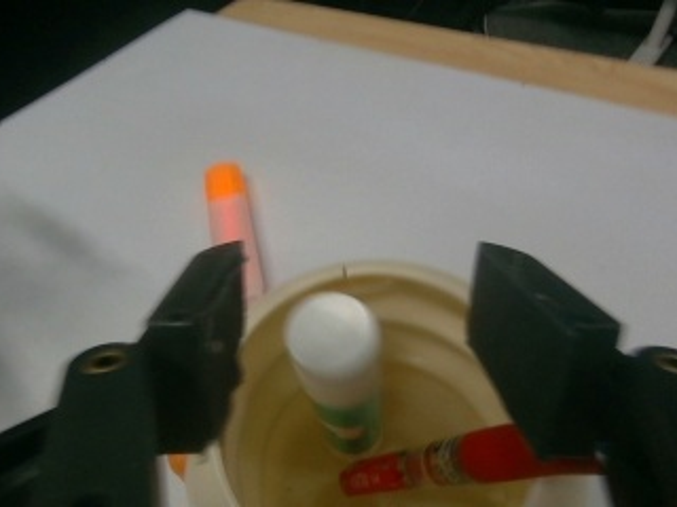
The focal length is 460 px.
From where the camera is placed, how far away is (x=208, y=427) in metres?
0.074

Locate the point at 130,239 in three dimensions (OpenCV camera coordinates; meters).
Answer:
(-0.139, -0.009, 0.299)

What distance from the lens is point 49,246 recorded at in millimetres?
303

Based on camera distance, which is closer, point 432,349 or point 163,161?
point 432,349

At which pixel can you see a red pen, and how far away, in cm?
[455, 461], 11.0 cm

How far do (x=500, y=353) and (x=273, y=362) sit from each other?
0.262ft

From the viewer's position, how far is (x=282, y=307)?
138mm

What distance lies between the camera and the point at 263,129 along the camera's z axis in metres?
0.362

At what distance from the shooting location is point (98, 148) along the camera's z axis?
36.9 cm

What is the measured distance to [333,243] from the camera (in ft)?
0.914

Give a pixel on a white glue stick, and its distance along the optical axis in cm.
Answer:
[337,366], 12.1 cm

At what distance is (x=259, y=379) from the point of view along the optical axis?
14.2 centimetres

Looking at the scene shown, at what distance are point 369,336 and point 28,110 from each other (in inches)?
18.08

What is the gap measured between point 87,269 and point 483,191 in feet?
0.841

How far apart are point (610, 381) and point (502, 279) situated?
0.023m

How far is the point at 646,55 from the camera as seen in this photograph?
55.70 inches

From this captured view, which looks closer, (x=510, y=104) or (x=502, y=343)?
(x=502, y=343)

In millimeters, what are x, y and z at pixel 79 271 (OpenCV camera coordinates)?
(-166, 11, 285)
